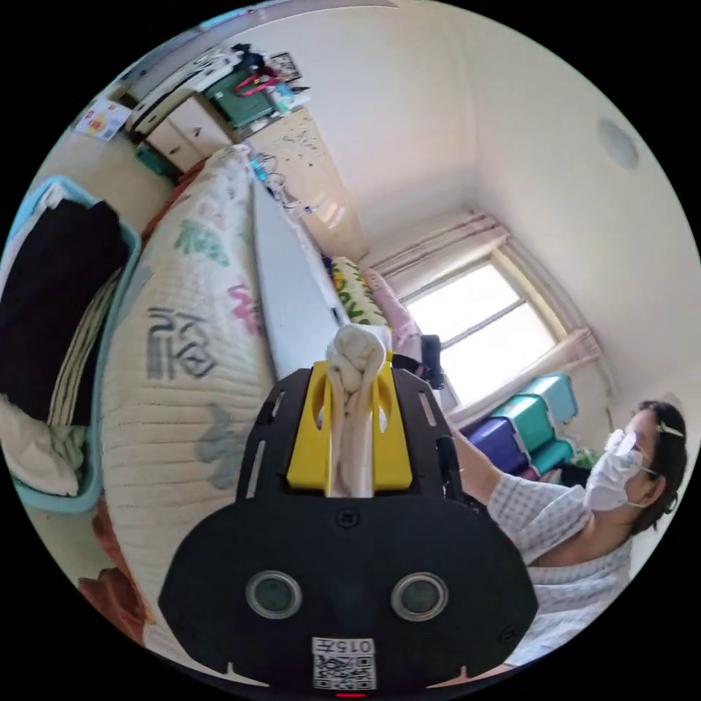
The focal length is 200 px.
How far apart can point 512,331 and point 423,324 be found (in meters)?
1.125

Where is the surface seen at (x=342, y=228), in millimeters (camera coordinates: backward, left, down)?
(-2137, 118, -1514)

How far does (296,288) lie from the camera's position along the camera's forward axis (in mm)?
485

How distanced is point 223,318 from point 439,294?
268.9 centimetres

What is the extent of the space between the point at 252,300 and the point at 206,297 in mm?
100

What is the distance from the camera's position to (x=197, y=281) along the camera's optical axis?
0.600ft

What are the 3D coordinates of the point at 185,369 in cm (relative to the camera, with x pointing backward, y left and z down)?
(-13.3, 13.5, 1.0)

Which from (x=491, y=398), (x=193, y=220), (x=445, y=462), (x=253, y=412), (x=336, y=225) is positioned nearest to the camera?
(x=445, y=462)

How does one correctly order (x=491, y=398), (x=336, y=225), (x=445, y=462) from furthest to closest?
(x=336, y=225)
(x=491, y=398)
(x=445, y=462)

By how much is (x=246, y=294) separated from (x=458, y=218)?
3220 mm

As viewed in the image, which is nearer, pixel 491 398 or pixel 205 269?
pixel 205 269

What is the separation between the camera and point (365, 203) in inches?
77.67

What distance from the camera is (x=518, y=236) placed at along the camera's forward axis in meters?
1.878

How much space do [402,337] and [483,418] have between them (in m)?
1.034

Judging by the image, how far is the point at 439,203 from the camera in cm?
220.2

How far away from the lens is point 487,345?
6.760 feet

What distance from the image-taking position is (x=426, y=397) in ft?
0.304

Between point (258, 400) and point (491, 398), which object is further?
point (491, 398)

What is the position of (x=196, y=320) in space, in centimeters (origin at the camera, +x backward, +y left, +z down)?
(-16.2, 15.0, -3.5)

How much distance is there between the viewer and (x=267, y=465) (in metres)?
0.064

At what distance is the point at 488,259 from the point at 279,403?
3287 millimetres

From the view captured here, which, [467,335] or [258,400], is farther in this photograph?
[467,335]

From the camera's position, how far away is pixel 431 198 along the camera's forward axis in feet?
6.910
